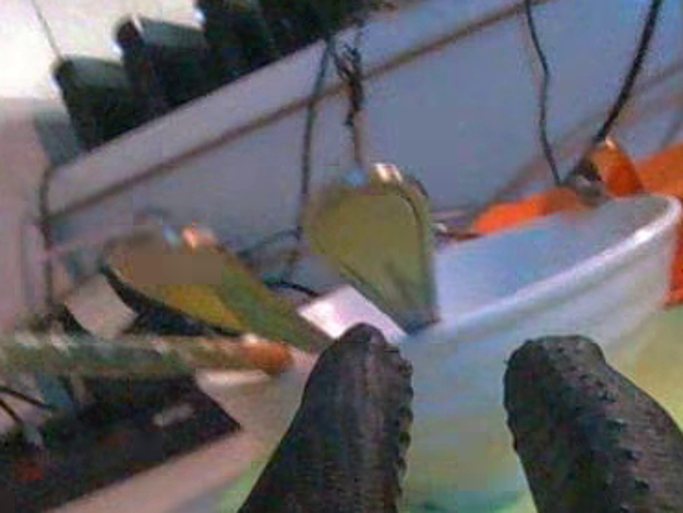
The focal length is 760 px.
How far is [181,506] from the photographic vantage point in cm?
34.7

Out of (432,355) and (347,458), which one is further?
(432,355)

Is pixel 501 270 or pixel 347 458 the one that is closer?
pixel 347 458

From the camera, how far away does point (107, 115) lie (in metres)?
0.810

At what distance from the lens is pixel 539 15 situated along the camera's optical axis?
57.3cm

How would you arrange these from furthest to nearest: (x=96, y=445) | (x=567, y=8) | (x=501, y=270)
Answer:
1. (x=567, y=8)
2. (x=96, y=445)
3. (x=501, y=270)

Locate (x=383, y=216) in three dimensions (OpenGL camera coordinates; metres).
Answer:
(0.008, 0.007, -0.134)

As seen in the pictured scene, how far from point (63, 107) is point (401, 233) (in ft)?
2.747

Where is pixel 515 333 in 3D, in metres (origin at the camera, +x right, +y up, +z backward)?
(0.041, -0.018, -0.171)

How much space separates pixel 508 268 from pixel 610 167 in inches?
2.15

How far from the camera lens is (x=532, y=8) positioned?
572mm

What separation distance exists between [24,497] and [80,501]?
3.1 centimetres

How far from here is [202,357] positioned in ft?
0.536

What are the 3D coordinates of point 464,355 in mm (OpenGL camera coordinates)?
(29, -23, -172)

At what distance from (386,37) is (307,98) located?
87mm

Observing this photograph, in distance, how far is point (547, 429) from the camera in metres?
0.084

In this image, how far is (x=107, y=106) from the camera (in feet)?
2.658

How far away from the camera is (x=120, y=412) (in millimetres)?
451

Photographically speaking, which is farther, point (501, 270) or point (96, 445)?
point (96, 445)

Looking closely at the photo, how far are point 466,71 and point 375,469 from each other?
56.5cm

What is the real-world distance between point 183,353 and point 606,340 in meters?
0.104

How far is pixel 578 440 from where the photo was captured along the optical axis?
0.073m

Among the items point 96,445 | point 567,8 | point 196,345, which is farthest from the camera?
point 567,8
